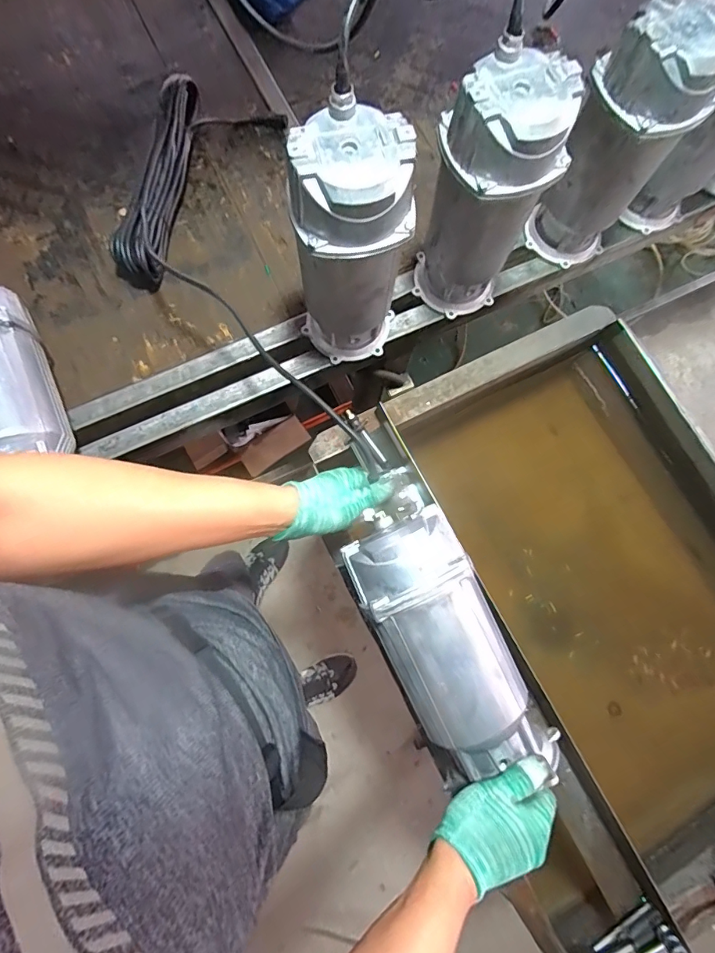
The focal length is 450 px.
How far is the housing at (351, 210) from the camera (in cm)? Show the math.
Edge pixels: (351, 90), (351, 360)
Actual span ~ 33.8 cm
Span in pixels = 360 - 90 = 270 px
Depth = focal length * actual span / span in pixels = 450 * 33.8 / 270 = 56.3 cm
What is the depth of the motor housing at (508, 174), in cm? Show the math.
Edge pixels: (566, 55), (424, 304)
Actual span ~ 37.3 cm
Span in pixels = sqrt((566 - 424)**2 + (304 - 55)**2) = 287 px
Depth = focal length * actual span / span in pixels = 450 * 37.3 / 287 = 58.5 cm
